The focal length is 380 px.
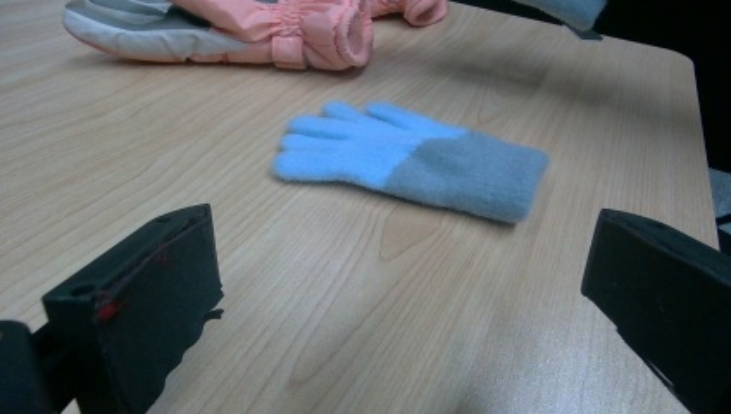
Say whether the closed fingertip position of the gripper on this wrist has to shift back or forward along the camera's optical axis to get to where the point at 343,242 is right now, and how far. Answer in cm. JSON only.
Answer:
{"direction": "forward", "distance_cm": 4.7}

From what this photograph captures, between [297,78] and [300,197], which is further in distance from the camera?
[297,78]

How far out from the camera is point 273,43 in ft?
0.84

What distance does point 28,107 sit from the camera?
224mm

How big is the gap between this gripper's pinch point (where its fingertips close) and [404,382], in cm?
4.9

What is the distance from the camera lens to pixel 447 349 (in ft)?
0.42

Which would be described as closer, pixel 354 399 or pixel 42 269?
pixel 354 399

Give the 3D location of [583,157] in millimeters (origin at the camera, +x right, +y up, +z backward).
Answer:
(127, 29, -217)

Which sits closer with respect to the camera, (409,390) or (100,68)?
(409,390)

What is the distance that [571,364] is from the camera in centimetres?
12.7

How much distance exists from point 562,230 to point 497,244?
3.5cm

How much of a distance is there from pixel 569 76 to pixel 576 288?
21.7 cm

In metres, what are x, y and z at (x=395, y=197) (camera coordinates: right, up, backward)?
(0.015, 0.005, -0.183)

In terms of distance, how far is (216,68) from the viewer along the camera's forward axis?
0.27m

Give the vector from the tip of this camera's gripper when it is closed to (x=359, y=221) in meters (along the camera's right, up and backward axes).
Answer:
(-0.012, 0.001, -0.057)

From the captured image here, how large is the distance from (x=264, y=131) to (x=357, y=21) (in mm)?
110

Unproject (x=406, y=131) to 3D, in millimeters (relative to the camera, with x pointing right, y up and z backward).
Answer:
(22, 42, -208)

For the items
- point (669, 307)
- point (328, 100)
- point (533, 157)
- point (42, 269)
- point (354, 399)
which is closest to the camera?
point (669, 307)

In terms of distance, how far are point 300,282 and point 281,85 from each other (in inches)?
6.53

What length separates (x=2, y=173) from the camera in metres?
0.18

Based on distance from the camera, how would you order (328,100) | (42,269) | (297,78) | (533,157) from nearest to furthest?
(42,269) → (533,157) → (328,100) → (297,78)

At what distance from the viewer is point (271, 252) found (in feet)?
0.51

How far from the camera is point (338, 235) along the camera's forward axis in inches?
6.43

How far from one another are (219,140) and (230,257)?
87 millimetres

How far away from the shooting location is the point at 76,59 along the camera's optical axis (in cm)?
27.4

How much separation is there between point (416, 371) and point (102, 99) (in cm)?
24.8

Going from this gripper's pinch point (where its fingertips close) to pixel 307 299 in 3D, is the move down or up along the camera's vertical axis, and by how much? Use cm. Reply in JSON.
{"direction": "down", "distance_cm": 2.7}
